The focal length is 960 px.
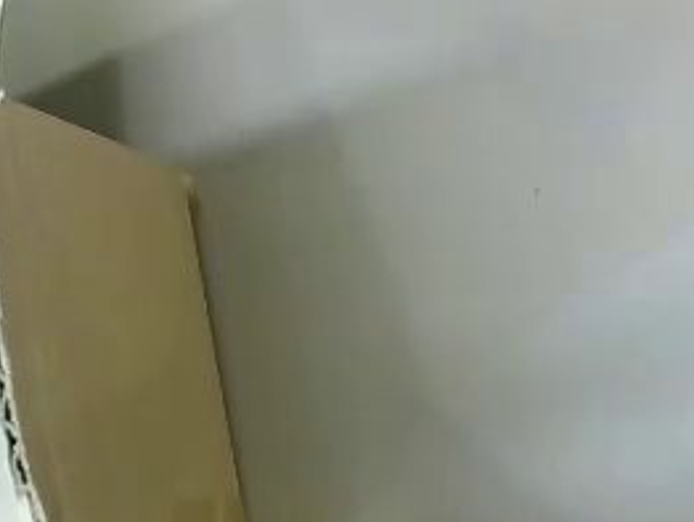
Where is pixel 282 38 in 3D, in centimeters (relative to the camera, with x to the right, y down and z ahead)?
(-2.1, -7.6, 32.0)

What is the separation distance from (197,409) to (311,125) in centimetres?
9.9

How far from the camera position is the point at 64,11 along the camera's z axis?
13.89 inches

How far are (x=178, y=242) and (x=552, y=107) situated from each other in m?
0.126

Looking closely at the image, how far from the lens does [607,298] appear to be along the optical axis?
274mm

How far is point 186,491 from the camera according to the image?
0.270 meters

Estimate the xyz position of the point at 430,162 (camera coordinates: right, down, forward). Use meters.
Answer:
(0.026, -0.031, 0.297)

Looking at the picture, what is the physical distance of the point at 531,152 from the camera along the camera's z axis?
0.287 m

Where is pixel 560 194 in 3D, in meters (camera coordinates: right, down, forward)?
(0.064, -0.021, 0.282)

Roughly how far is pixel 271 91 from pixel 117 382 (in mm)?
118

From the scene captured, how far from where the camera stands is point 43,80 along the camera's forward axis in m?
0.352

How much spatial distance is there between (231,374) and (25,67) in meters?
0.152

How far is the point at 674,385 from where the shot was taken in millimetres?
264

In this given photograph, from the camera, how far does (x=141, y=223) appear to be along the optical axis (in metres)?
0.288

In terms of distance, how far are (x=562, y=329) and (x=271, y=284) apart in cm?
9.5

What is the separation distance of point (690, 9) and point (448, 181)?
3.68 inches

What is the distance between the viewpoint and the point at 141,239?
285mm

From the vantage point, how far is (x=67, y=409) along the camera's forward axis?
0.740ft
